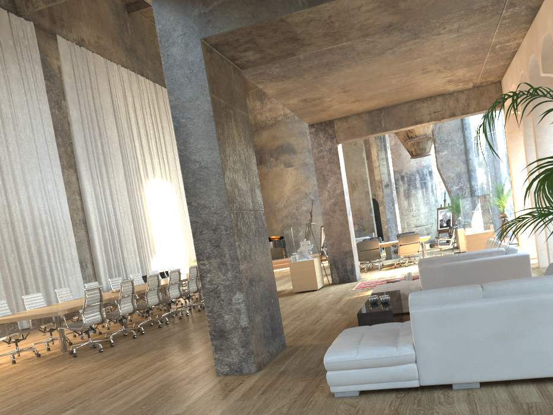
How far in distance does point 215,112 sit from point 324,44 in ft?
5.02

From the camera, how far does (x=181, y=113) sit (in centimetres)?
530

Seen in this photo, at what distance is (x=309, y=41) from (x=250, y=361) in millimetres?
3373

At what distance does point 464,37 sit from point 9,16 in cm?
1266

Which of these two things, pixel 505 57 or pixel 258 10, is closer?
pixel 258 10

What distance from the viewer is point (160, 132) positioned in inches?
892

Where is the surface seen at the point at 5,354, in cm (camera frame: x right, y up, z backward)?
(-446, -240, -833)

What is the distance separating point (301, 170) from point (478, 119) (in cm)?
2797

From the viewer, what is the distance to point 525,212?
11.5 metres

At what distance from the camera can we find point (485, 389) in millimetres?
3534

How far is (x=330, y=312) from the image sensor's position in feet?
27.0

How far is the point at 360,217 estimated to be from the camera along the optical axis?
1936 centimetres

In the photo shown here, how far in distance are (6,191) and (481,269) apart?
12.0 m

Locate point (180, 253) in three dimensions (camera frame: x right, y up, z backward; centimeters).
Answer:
(-410, -196, -2224)

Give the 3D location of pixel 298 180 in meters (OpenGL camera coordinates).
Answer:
(1.12, 1.32, -26.74)

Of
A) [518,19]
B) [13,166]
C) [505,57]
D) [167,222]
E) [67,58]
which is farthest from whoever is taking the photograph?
[167,222]

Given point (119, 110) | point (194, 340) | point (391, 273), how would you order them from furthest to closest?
point (119, 110) → point (391, 273) → point (194, 340)

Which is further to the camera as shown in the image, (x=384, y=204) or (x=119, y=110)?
(x=119, y=110)

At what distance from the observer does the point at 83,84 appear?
18.1 m

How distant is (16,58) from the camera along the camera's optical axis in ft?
50.2

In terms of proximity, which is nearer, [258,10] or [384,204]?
[258,10]

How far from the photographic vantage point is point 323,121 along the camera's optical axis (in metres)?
12.7

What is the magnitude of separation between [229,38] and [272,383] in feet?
10.9
